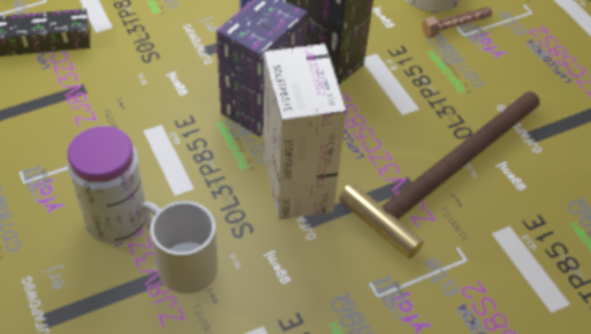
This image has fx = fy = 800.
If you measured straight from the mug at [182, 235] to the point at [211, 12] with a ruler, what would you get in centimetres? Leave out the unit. 40.8
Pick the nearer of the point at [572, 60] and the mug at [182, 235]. mug at [182, 235]
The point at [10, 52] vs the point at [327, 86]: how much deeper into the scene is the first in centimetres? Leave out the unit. 26.2
